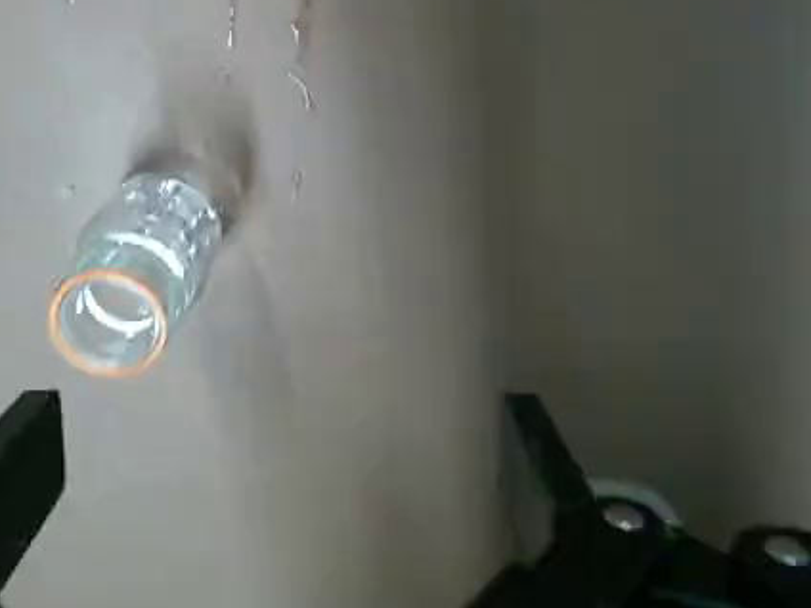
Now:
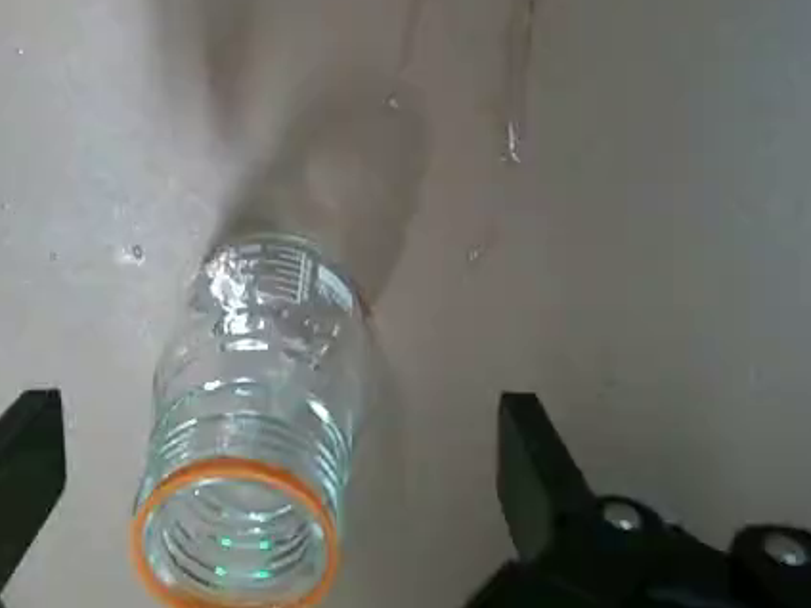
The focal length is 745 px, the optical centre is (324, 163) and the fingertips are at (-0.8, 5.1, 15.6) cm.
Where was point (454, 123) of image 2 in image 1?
[269, 87]
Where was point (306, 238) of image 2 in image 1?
[183, 174]
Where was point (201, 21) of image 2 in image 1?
[98, 32]
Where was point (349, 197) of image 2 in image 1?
[208, 144]
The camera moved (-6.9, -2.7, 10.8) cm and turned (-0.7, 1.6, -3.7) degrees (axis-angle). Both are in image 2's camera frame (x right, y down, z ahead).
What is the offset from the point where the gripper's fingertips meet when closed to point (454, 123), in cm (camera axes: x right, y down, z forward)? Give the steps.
Match in image 1: (269, 87)
Lens distortion: small
Corrected for the turn = (269, 87) rotated by (0.7, -1.6, 3.7) degrees = (253, 74)
Shift in x = 253 - 454 = -201 px
Pixels from centre = 253 - 324 = -71 px
Depth = (focal length × move right - pixels from centre × move ahead) / shift = (745 × (-6.9) - (-71) × 10.8) / (-201) = (-5140.5 - (-766.8)) / (-201) = -4373.7 / (-201) = 21.8 cm
Right of the camera = (x - centre x) × depth / focal length = (454 - 324) × 21.8 / 745 = 3.8 cm
Down from the camera = (y - centre y) × depth / focal length = (123 - 163) × 21.8 / 745 = -1.2 cm
Offset = (right, down, depth) - fingertips = (3.8, -1.2, 21.8) - (-0.8, 5.1, 15.6) = (4.6, -6.3, 6.2) cm
Between the fingers? no
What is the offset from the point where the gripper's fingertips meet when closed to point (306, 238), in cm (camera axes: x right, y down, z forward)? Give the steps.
Match in image 1: (183, 174)
Lens distortion: small
Corrected for the turn = (183, 174) rotated by (0.7, -1.6, 3.7) degrees = (161, 155)
Shift in x = 161 - 306 = -145 px
Pixels from centre = 161 - 324 = -163 px
Depth = (focal length × move right - pixels from centre × move ahead) / shift = (745 × (-6.9) - (-163) × 10.8) / (-145) = (-5140.5 - (-1760.4)) / (-145) = -3380.1 / (-145) = 23.3 cm
Right of the camera = (x - centre x) × depth / focal length = (306 - 324) × 23.3 / 745 = -0.6 cm
Down from the camera = (y - centre y) × depth / focal length = (238 - 163) × 23.3 / 745 = 2.3 cm
Offset = (right, down, depth) - fingertips = (-0.6, 2.3, 23.3) - (-0.8, 5.1, 15.6) = (0.2, -2.8, 7.7) cm
Between the fingers? no
